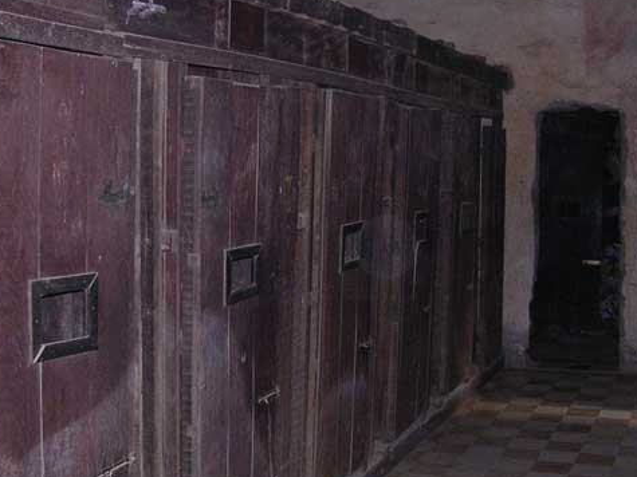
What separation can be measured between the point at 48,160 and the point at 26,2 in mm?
407

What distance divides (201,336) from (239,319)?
1.00ft

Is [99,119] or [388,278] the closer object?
[99,119]

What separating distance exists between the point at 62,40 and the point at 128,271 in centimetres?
72

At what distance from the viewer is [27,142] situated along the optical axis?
2409mm

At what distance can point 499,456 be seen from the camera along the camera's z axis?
573 centimetres

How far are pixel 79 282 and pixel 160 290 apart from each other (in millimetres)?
466

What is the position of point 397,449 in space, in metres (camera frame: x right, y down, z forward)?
(0.46, 1.22, 5.50)

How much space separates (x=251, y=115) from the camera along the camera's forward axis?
11.7 feet

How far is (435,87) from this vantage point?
235 inches

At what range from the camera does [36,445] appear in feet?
8.19

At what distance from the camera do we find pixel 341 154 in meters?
4.46

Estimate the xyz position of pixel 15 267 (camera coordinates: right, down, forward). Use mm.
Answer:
(-765, 73, 2379)

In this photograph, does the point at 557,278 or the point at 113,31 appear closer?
the point at 113,31

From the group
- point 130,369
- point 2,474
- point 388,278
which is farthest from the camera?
point 388,278

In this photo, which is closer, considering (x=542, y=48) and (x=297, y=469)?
(x=297, y=469)

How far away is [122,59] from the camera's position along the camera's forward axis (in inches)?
111

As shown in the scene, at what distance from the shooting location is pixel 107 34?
8.96 feet

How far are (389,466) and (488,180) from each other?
2770 mm

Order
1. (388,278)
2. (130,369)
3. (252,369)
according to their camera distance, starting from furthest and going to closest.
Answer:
(388,278)
(252,369)
(130,369)

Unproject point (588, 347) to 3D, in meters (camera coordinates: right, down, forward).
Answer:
(2.35, 0.95, 8.29)

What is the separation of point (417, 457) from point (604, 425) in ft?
4.88

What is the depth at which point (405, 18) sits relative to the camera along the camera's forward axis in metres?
8.33
